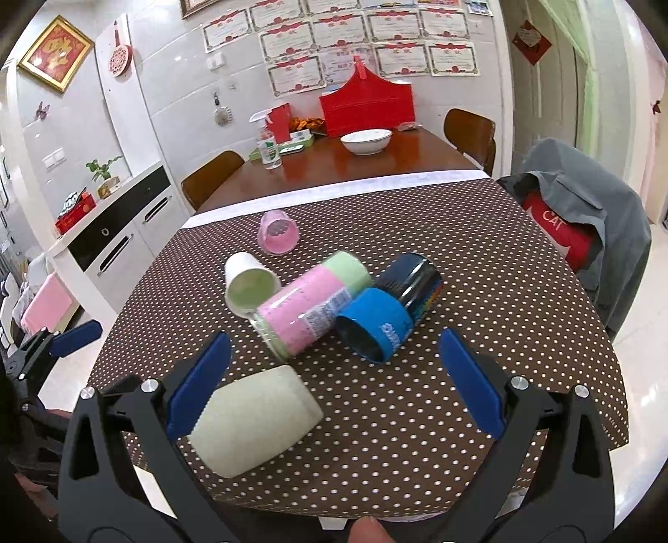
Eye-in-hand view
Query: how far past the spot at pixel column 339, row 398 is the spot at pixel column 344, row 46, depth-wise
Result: 28.8 inches
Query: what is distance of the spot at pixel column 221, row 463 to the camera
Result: 5.2 inches
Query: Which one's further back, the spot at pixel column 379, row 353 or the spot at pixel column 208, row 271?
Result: the spot at pixel column 208, row 271
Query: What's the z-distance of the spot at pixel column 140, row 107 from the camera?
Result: 42.2 inches
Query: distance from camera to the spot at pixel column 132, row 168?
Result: 52.0 inches
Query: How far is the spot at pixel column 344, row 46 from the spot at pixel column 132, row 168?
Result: 62.5 inches
